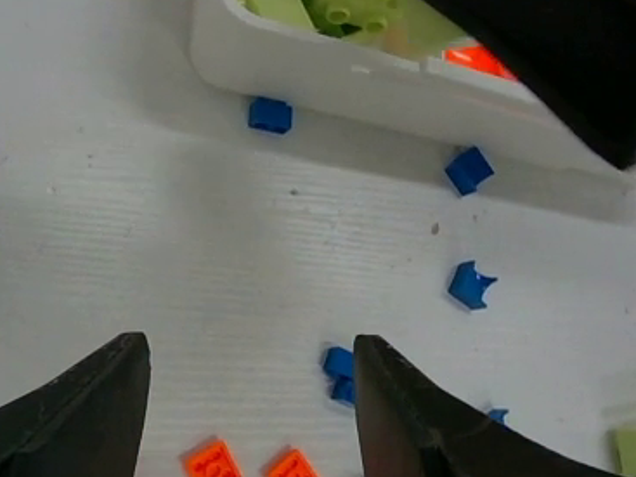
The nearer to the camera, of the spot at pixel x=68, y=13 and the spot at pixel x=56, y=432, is the spot at pixel x=56, y=432.
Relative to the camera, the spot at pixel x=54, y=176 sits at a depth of 23.6cm.
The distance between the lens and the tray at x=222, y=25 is 22.2cm.
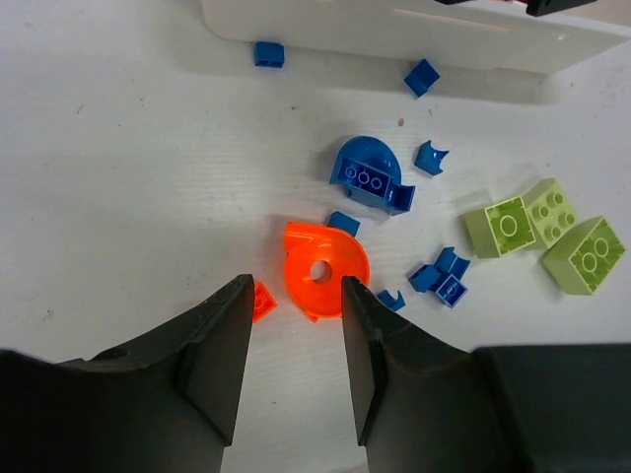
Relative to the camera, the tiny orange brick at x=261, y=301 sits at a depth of 20.3cm.
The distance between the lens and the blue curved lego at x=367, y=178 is 21.2cm.
